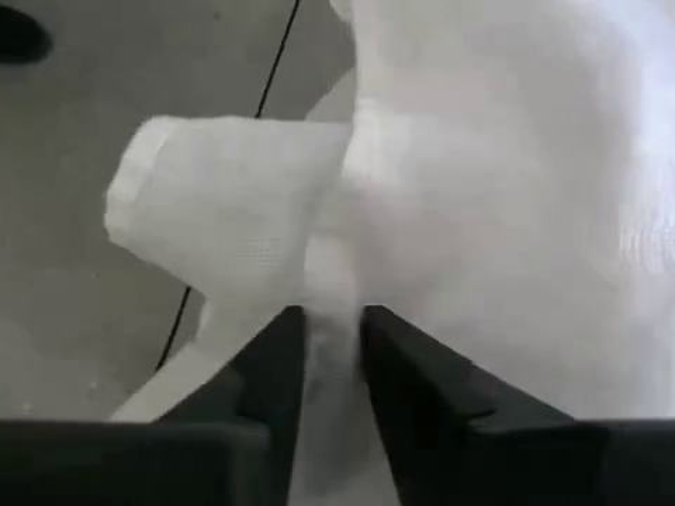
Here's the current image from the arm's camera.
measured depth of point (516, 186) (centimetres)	12.2
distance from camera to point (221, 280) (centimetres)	11.0
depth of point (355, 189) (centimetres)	11.1
